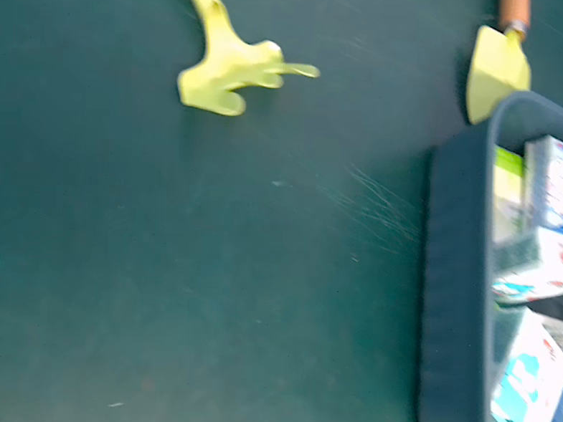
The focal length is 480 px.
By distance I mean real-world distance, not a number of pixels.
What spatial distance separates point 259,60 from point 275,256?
0.104 meters

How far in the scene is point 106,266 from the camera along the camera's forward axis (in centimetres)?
22.8

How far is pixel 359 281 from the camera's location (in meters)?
0.297

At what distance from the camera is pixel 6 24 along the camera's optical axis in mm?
222

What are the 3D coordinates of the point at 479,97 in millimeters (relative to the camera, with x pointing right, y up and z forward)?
(153, 81, 372)

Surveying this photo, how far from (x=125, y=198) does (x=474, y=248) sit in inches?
7.68

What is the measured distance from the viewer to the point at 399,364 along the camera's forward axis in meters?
0.301

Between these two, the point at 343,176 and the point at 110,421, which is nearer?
the point at 110,421

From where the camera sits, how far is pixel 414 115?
1.123ft

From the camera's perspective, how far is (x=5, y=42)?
221 millimetres

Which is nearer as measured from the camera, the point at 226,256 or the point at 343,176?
the point at 226,256

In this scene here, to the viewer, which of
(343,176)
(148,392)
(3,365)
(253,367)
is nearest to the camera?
(3,365)

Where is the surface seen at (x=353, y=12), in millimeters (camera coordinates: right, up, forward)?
(49, 127, 329)

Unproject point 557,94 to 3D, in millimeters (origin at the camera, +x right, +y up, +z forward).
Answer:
(253, 100, 439)

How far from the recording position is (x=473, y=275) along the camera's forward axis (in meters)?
0.275

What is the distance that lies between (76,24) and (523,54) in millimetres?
367

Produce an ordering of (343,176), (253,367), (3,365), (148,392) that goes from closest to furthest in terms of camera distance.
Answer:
(3,365) < (148,392) < (253,367) < (343,176)

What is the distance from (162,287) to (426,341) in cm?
16.6

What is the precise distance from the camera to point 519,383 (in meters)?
0.275

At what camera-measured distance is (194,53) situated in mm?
265

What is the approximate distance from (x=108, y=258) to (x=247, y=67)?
0.395 feet

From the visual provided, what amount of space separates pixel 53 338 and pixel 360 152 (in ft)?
0.659

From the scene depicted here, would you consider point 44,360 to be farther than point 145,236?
No
